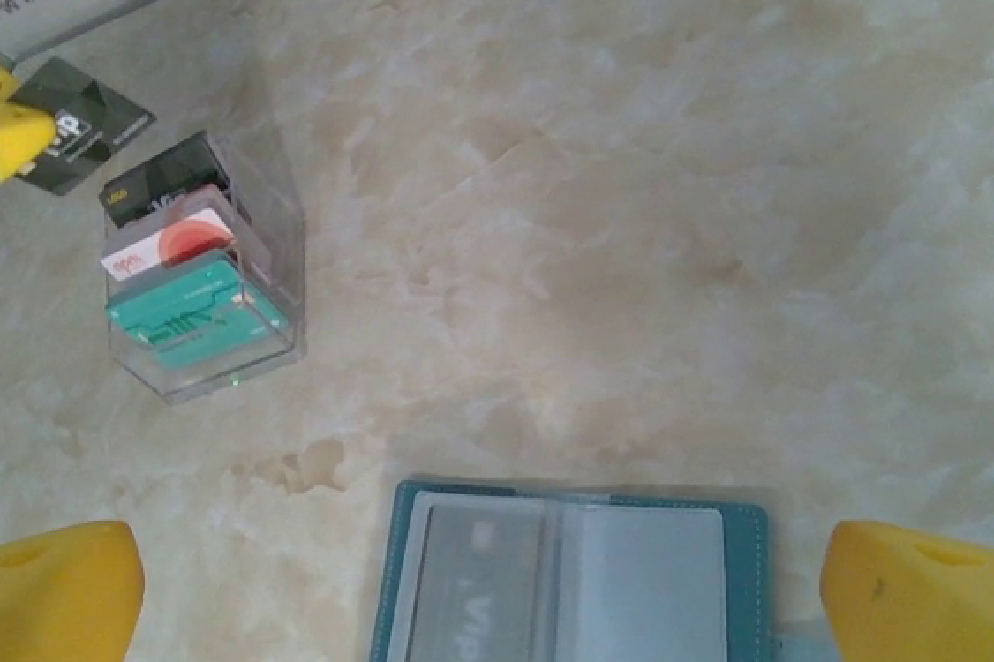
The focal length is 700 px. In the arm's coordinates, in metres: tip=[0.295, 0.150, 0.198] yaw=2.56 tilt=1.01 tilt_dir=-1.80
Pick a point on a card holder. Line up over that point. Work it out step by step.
Card holder: pixel (647, 588)
Going straight down, the gripper lands at: (731, 605)
Offset right in the image ≈ -0.028 m
Offset up in the image ≈ 0.007 m
Image right, in the arm's axes = (cos(yaw), sin(yaw)) = (cos(2.56), sin(2.56)) = (-0.836, 0.549)
Image up, in the arm's axes = (-sin(yaw), cos(yaw)) = (-0.549, -0.836)
Move = offset right · image right + offset up · image up = -0.028 · (-0.836, 0.549) + 0.007 · (-0.549, -0.836) = (0.020, -0.021) m
Goal = tip + move = (0.295, 0.150) + (0.020, -0.021) = (0.315, 0.129) m
Distance to move = √(0.020² + (-0.021)²) = 0.029 m
Lined up before moving (within 0.02 m)? 0.029 ≥ 0.02, so no
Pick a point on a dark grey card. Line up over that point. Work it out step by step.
Dark grey card: pixel (82, 129)
Going straight down, the gripper lands at: (731, 605)
Offset right in the image ≈ -0.252 m
Offset up in the image ≈ 0.217 m
Image right, in the arm's axes = (cos(yaw), sin(yaw)) = (cos(2.56), sin(2.56)) = (-0.836, 0.549)
Image up, in the arm's axes = (-sin(yaw), cos(yaw)) = (-0.549, -0.836)
Move = offset right · image right + offset up · image up = -0.252 · (-0.836, 0.549) + 0.217 · (-0.549, -0.836) = (0.092, -0.320) m
Goal = tip + move = (0.295, 0.150) + (0.092, -0.320) = (0.387, -0.170) m
Distance to move = √(0.092² + (-0.320)²) = 0.333 m
Lined up before moving (within 0.02 m)? 0.333 ≥ 0.02, so no
